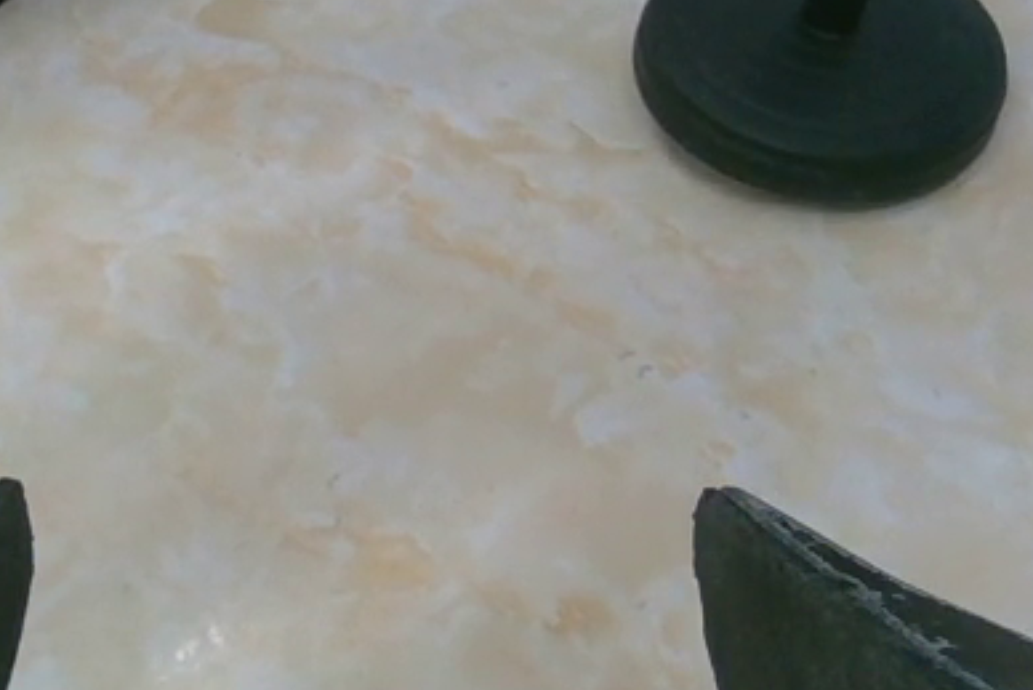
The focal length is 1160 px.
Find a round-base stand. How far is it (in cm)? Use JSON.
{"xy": [842, 123], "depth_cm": 33.0}
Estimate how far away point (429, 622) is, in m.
0.273
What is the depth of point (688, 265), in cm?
33.0
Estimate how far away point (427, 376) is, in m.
0.316
